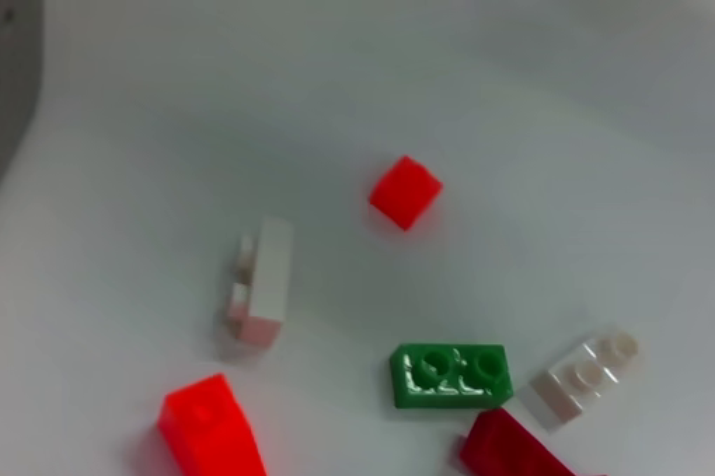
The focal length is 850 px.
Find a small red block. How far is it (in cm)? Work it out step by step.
Position in the image: (407, 189)
Endpoints: (386, 214), (425, 169)
Size in pixels = sqrt((425 - 386)^2 + (214 - 169)^2) = 60 px
Physical size ≈ 1.8 cm
Depth = focal length * physical size / size in pixels = 850 * 1.8 / 60 = 25.5 cm
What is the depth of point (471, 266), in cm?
26.5
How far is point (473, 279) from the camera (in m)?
0.263
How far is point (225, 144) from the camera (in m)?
0.262
